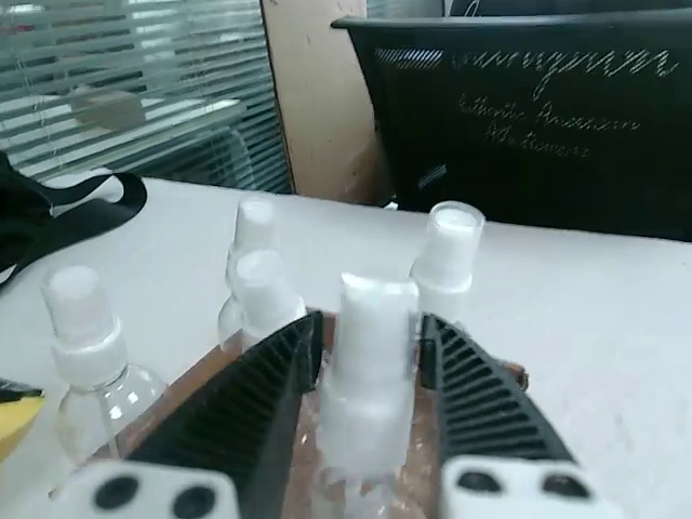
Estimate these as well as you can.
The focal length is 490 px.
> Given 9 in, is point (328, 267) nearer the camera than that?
Nope
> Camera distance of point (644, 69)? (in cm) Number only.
43.1
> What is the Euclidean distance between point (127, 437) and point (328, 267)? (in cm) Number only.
27.4
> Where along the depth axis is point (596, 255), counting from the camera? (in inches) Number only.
16.9
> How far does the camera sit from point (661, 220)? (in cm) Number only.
53.9
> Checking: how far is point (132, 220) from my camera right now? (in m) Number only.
0.555
